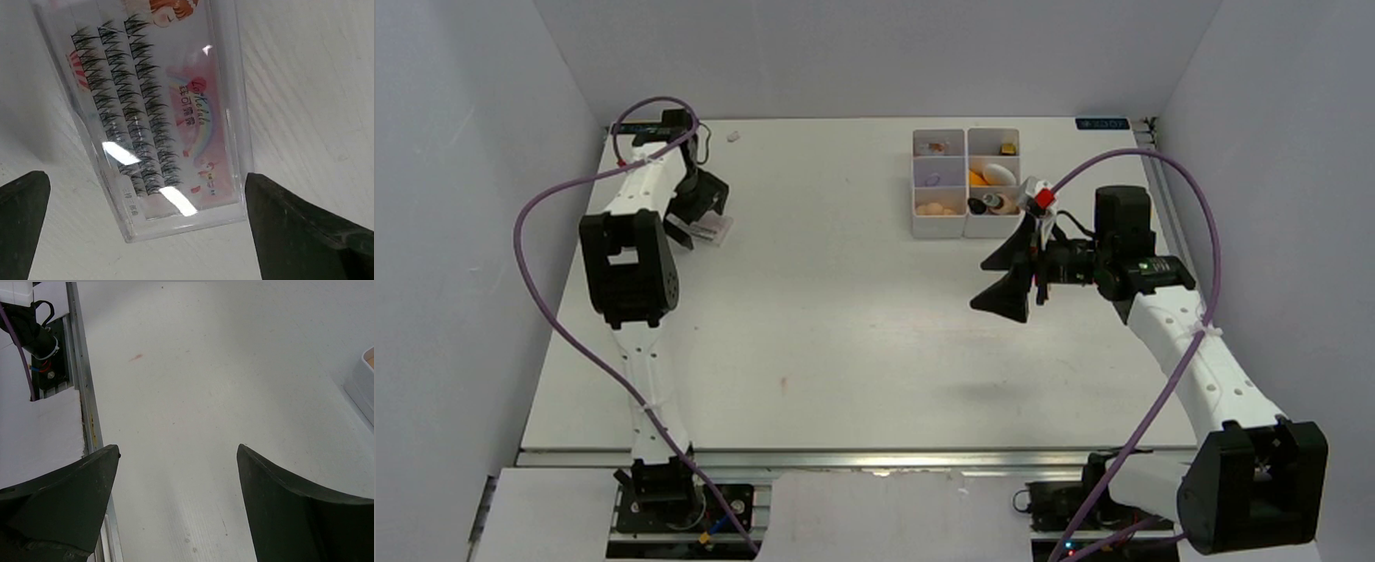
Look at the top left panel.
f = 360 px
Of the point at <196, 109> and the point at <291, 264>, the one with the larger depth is the point at <196, 109>.
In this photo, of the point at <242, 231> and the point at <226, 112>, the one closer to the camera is the point at <226, 112>.
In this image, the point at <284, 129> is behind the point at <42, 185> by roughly 0.021m.
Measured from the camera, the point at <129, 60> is 0.135m away.
